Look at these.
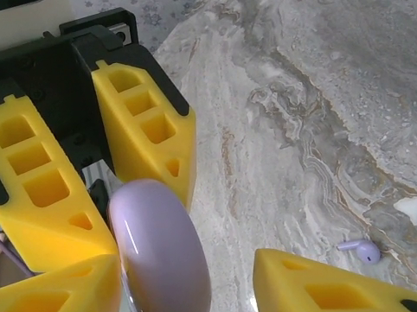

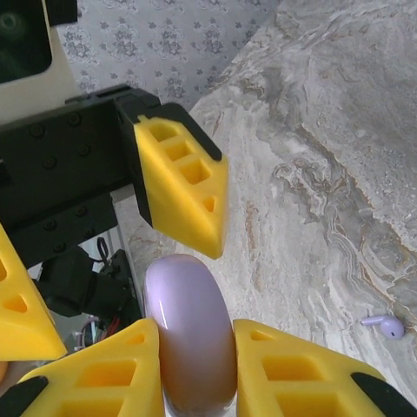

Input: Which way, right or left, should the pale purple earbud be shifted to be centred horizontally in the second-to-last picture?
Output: left
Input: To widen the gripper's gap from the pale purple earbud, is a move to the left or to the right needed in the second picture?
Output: left
